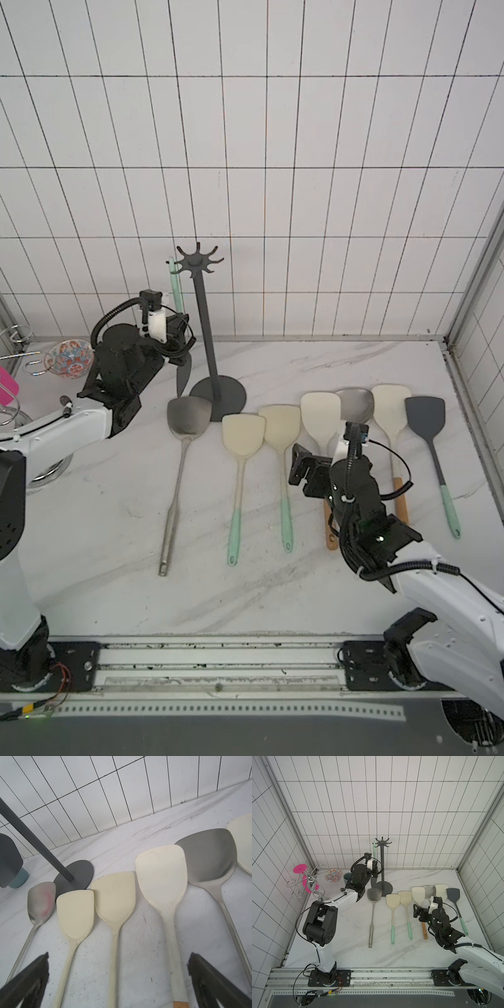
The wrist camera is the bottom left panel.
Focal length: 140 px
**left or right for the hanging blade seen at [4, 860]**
left

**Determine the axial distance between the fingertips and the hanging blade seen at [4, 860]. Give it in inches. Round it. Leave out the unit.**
8

